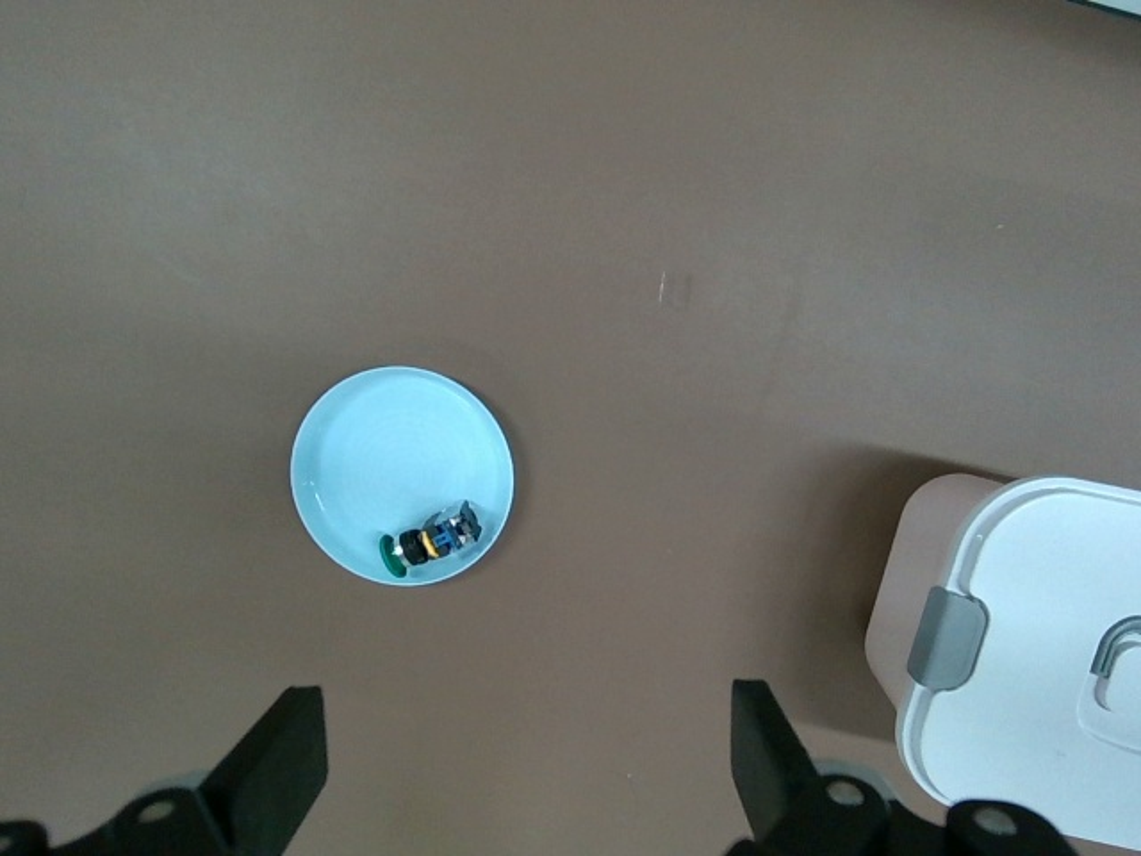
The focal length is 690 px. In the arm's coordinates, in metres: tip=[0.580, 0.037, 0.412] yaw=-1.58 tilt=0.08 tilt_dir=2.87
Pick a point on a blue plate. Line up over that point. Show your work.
Blue plate: pixel (398, 444)
Spot straight below the gripper: (574, 428)
Error right in the image ~ -0.149 m
Error up in the image ~ -0.012 m
Image right, in the arm's axes = (cos(yaw), sin(yaw)) = (cos(-1.58), sin(-1.58)) = (-0.009, -1.000)
Image up, in the arm's axes = (-sin(yaw), cos(yaw)) = (1.000, -0.009)
Move = error right * image right + error up * image up = -0.149 * (-0.009, -1.000) + (-0.012) * (1.000, -0.009) = (-0.011, 0.149) m
New position = tip + move = (0.580, 0.037) + (-0.011, 0.149) = (0.569, 0.186) m
Distance to move = sqrt((-0.011)**2 + 0.149**2) = 0.149 m
Lined up already (within 0.02 m)? 0.149 >= 0.02, so no
